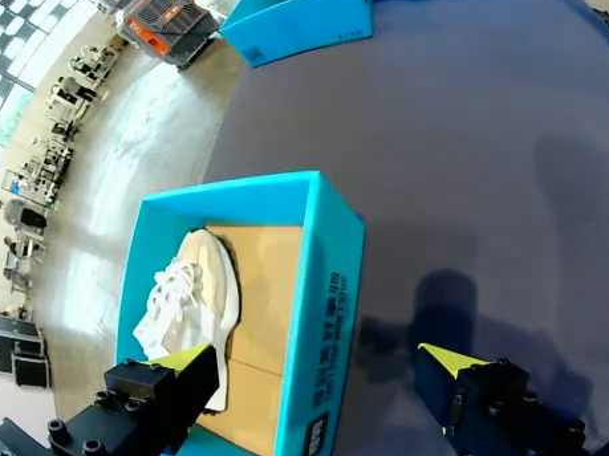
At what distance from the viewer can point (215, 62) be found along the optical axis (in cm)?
242.9

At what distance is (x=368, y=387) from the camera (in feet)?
0.952

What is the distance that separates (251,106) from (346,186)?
309 millimetres

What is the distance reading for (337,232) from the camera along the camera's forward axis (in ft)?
0.907

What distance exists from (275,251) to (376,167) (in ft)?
0.609

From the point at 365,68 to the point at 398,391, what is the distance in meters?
0.515

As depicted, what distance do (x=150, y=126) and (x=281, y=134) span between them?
2896mm

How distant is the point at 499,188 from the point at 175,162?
89.42 inches

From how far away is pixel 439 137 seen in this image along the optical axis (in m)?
0.346

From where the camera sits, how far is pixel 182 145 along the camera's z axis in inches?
83.80

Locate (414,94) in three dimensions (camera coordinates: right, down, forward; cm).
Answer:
(17.1, -21.4, 38.5)

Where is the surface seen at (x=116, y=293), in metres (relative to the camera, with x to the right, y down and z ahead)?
(-1.675, 0.552, 2.027)

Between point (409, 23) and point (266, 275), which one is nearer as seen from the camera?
point (266, 275)

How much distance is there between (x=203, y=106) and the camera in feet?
7.157

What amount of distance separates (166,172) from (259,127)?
1938 mm

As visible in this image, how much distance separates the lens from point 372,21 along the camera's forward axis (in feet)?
1.589

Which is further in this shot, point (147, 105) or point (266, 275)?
point (147, 105)

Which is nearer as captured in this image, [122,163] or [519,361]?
[519,361]

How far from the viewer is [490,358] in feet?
0.782

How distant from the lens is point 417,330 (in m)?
0.288

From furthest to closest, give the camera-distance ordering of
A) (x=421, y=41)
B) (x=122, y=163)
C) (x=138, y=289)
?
(x=122, y=163) > (x=421, y=41) > (x=138, y=289)

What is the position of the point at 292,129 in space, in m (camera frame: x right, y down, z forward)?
(-0.022, -0.174, 0.472)

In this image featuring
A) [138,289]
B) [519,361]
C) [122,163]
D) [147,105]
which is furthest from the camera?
[147,105]
